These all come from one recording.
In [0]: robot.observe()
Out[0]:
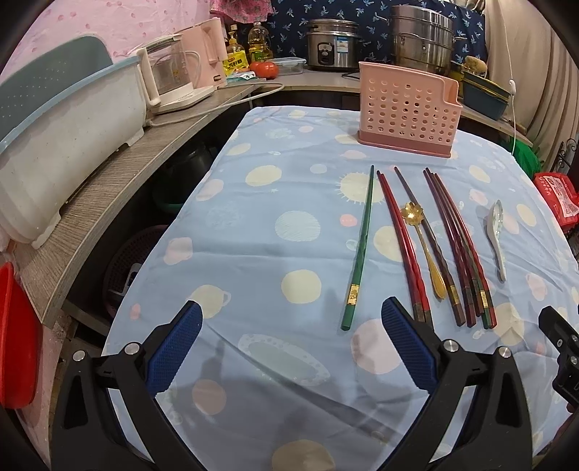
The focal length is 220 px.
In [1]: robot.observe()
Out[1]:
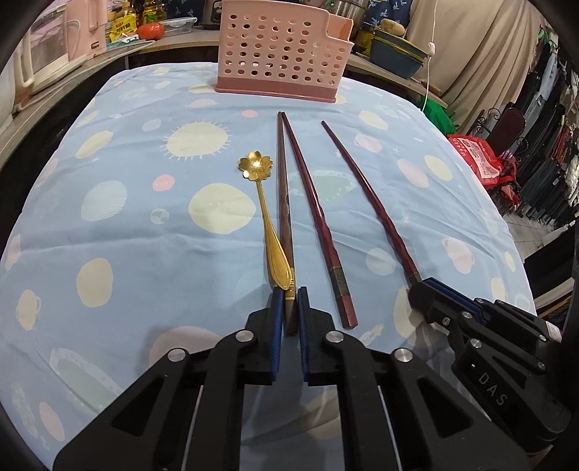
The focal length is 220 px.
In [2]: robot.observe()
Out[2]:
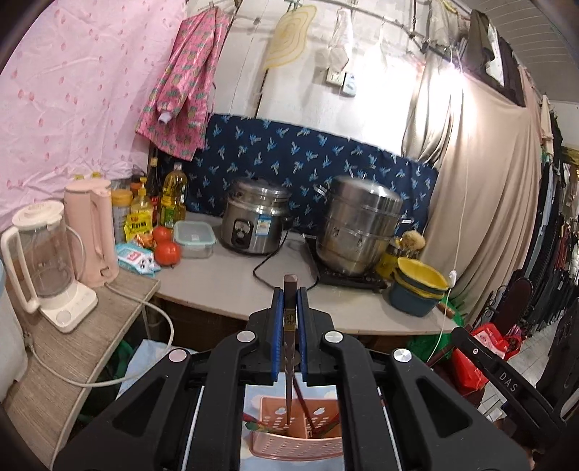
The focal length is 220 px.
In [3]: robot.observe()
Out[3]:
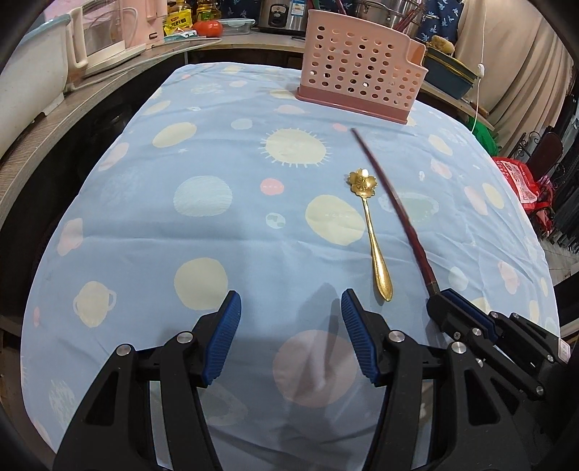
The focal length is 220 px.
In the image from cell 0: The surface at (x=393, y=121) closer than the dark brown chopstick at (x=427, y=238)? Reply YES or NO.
NO
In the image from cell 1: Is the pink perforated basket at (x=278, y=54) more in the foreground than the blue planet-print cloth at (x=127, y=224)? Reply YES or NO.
NO
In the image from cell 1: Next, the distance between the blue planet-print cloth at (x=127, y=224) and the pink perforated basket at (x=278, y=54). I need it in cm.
27 cm
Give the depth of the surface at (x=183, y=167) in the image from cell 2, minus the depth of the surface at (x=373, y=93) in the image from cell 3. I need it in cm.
72 cm
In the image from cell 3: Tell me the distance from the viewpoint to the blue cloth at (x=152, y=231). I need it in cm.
14 cm
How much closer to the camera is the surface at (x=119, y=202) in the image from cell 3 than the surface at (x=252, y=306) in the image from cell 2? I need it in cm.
42 cm
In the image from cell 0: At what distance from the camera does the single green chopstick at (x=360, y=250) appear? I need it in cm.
21 cm
